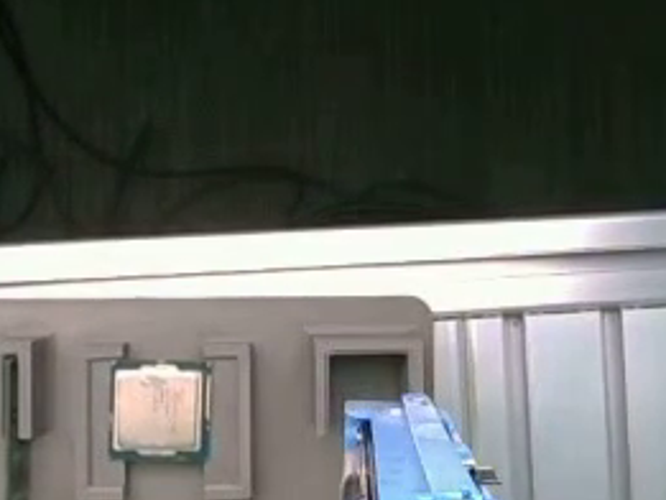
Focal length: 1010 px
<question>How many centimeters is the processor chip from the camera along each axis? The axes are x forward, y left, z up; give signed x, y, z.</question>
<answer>(37.6, 7.5, -6.2)</answer>
